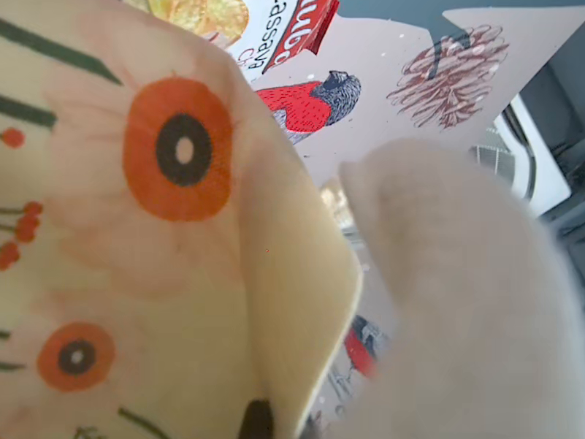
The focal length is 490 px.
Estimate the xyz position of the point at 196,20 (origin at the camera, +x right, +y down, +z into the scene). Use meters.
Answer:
(-0.056, -0.108, 0.270)

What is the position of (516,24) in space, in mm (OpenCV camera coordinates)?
(273, -225, 584)

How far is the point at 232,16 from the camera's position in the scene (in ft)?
0.927

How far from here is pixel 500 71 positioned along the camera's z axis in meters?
0.677

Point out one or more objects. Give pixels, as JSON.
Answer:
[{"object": "off-white handle", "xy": [448, 352]}]

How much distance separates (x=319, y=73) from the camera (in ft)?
1.879

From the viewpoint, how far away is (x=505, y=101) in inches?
29.89

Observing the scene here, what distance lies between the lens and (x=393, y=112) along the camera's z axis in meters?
0.703

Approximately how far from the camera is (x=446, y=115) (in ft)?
2.489

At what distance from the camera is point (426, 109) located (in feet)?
2.370

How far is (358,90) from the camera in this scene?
2.057ft
